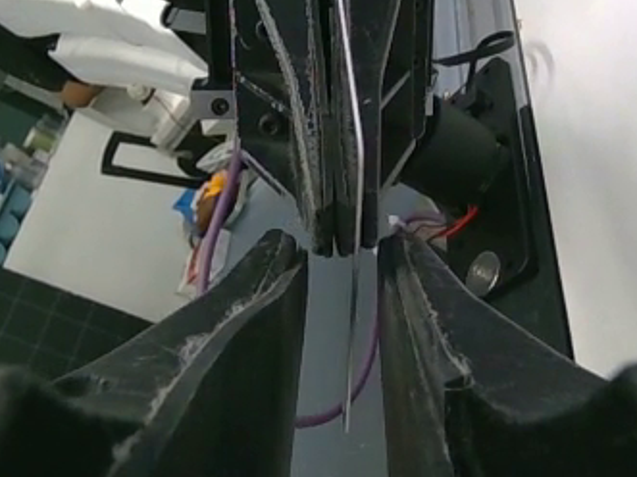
**Report the depth value at the spot at (112, 322).**
227.6 cm

**Could you figure out which of the spot at (106, 222) and the spot at (262, 410) is farther away?**
the spot at (106, 222)

**Depth estimate for the spot at (20, 202), please.**
261.3 cm

**Estimate how far from the lens the spot at (231, 395) is.**
7.2 cm

